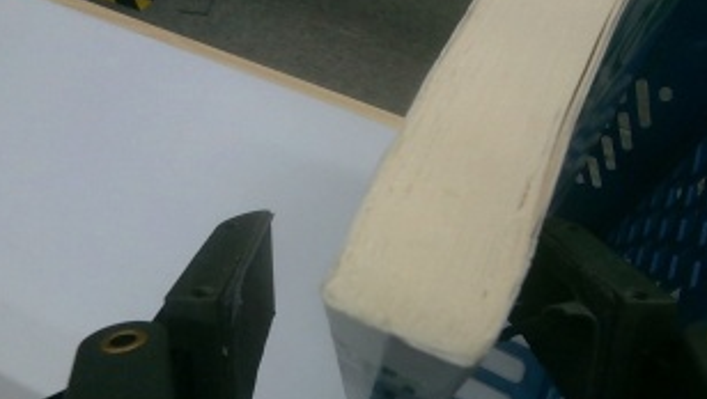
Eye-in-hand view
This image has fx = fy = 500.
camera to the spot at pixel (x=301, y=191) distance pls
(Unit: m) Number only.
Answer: 0.359
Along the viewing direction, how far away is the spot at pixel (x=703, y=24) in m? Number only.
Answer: 0.200
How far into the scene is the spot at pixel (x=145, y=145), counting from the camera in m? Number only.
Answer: 0.379
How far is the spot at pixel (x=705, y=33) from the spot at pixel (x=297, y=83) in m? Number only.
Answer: 0.295
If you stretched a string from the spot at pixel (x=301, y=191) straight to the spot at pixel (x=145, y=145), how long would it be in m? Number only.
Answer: 0.128
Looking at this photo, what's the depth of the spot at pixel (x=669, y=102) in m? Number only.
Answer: 0.232
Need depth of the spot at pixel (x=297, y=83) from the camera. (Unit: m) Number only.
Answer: 0.427
